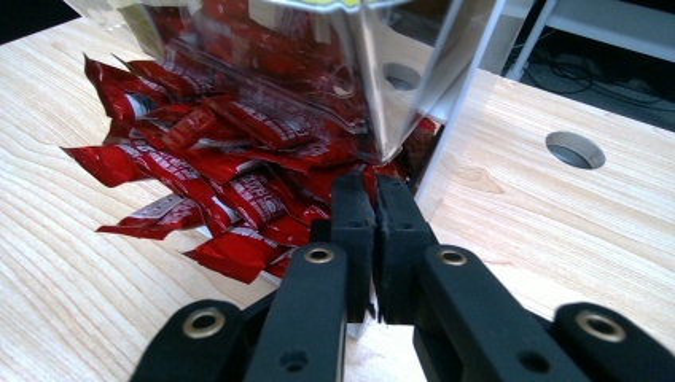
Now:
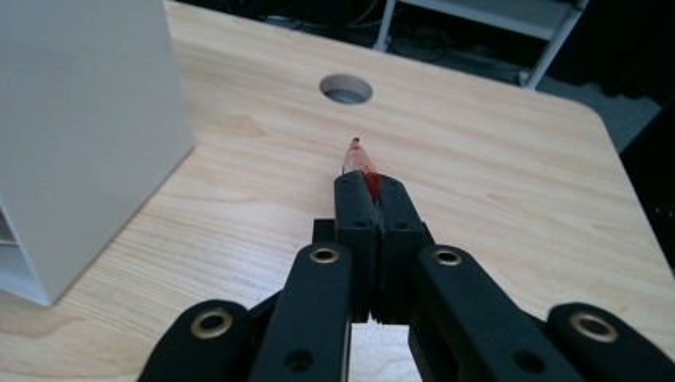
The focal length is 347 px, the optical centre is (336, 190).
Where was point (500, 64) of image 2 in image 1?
[662, 103]
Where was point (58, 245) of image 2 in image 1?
hidden
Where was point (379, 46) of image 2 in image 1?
[516, 74]
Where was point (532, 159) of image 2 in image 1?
out of view
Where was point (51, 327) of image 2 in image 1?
[361, 358]
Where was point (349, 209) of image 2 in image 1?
on the gripper
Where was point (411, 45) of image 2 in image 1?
[551, 73]
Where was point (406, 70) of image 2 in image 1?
[637, 134]
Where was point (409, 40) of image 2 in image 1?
[549, 68]
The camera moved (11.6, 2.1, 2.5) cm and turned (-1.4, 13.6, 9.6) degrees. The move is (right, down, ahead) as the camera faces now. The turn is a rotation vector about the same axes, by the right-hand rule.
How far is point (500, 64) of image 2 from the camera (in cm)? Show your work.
Match in image 1: (662, 103)
Lens distortion: small
Corrected for the turn = (662, 103) rotated by (1.4, -13.6, -9.6) degrees = (520, 69)
Parallax in x = 520 − 500 = 20 px
Pixels from centre = 520 − 336 = 184 px
Depth = (focal length × move right − pixels from centre × move ahead) ÷ parallax = (347 × 11.6 − 184 × 2.5) ÷ 20 = (4025.2 − 460) ÷ 20 = 3565.2 ÷ 20 = 178.3 cm
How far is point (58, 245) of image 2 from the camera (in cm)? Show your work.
Match in image 1: hidden, so can't triangulate
Depth by eye ≈ 15.7 cm
